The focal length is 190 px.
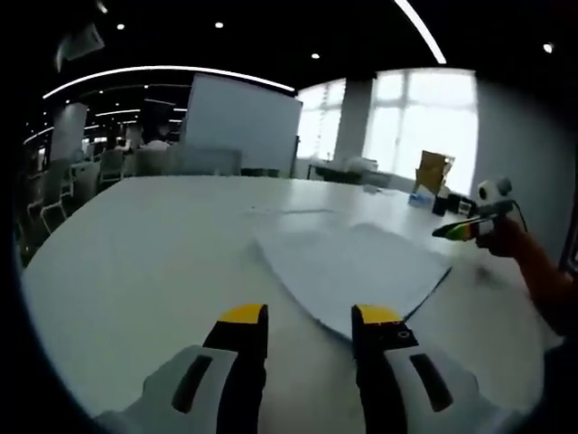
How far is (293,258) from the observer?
25.4cm

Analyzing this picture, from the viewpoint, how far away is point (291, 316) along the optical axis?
0.501 ft

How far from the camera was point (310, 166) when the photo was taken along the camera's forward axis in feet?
10.734

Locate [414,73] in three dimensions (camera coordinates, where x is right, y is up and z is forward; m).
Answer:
(1.638, 2.170, 1.885)

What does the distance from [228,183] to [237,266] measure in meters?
0.563

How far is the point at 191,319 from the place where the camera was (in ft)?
0.397

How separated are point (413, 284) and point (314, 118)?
4.159m

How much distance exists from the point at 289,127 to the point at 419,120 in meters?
1.927

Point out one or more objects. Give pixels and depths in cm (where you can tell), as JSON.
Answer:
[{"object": "papers", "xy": [357, 269], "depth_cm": 24.4}, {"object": "desk", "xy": [135, 262]}]

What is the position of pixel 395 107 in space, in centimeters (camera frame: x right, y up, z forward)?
(135.4, 167.0, 228.6)

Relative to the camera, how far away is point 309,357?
11.3cm

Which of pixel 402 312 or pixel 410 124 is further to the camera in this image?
pixel 410 124

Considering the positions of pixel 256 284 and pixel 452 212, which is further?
pixel 452 212

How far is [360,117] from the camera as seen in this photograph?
2799mm

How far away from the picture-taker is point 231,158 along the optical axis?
3.209ft

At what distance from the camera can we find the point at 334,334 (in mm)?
139

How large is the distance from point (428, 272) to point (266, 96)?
139.6 centimetres

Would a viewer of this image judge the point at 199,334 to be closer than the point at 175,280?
Yes
